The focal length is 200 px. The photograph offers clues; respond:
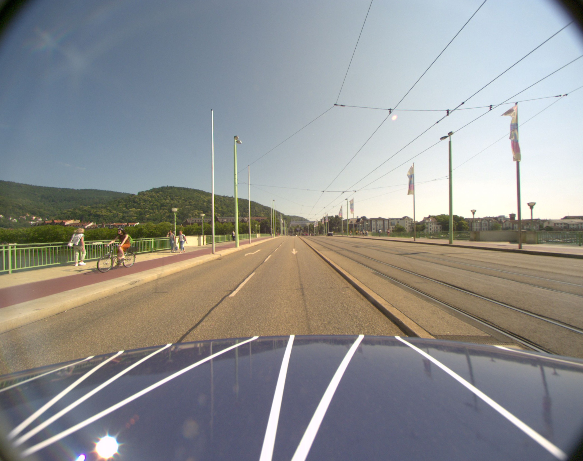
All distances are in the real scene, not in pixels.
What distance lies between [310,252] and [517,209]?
47.0 ft

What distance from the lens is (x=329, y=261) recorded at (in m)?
10.4

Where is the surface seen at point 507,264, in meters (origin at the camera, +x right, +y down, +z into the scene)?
(9.93, 1.46, 9.48)

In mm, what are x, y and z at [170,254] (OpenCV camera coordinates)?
(-8553, 1548, 14378)

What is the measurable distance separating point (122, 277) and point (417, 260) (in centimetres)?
1275

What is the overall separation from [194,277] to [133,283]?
2.00 metres

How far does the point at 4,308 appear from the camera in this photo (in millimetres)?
4419

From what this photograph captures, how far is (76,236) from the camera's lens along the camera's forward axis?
29.8ft

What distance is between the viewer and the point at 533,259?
11135 mm

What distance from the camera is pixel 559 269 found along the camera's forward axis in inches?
325

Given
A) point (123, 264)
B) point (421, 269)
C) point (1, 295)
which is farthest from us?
point (123, 264)

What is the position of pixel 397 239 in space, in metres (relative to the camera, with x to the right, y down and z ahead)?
(15.91, 1.05, 31.16)

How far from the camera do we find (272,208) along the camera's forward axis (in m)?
52.5

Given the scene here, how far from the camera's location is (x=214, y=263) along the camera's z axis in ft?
38.5

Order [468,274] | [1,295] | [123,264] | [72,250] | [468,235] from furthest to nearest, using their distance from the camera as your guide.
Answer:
1. [468,235]
2. [72,250]
3. [123,264]
4. [468,274]
5. [1,295]

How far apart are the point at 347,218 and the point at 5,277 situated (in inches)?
2263

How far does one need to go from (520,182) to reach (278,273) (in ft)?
58.6

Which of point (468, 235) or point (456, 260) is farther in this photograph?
point (468, 235)

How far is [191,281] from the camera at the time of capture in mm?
7405

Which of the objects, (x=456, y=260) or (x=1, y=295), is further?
(x=456, y=260)

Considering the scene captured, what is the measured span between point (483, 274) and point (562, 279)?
186 cm

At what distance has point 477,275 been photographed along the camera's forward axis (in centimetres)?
690

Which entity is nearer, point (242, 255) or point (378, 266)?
point (378, 266)
